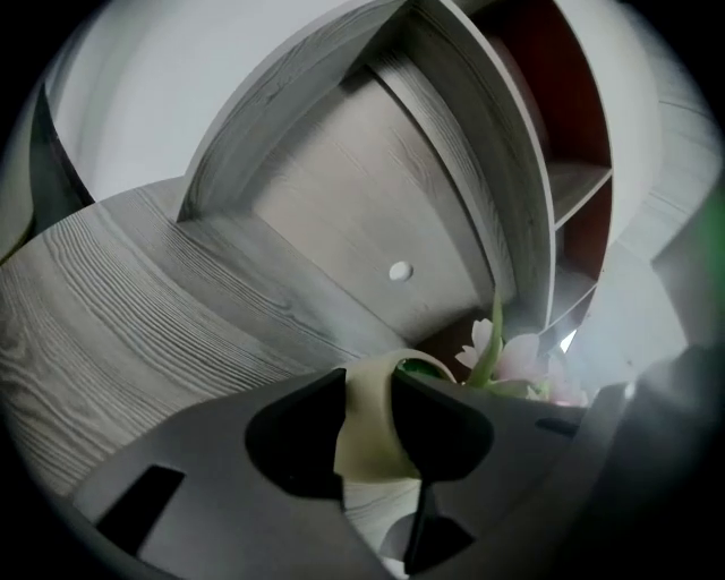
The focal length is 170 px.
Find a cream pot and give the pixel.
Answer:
(368,425)

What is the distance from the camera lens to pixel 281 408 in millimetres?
49

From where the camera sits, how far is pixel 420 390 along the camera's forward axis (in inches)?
2.71

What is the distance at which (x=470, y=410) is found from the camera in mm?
46
